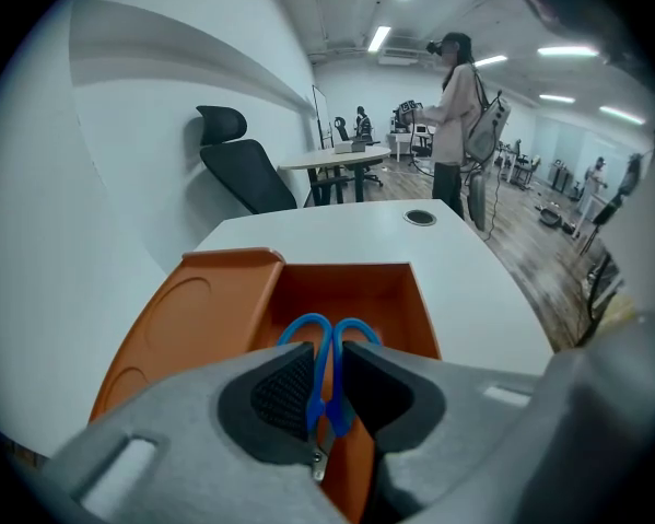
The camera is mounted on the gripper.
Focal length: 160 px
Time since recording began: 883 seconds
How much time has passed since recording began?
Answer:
883 seconds have passed since recording began.
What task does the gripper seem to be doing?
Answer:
It seems to be putting scissors into an open box or taking them out of it.
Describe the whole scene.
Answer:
A gripper holds a pair of blue-handled scissors over an open orange-brown box on a white table. Behind it is a bright room with white walls, a wood-look floor, a black office chair and more tables. A person wearing something over their face and carrying a bag stands nearby, and more equipment is visible farther back.
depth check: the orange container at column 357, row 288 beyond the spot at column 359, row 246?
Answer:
no
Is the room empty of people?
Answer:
No, at least one person is standing in the room.
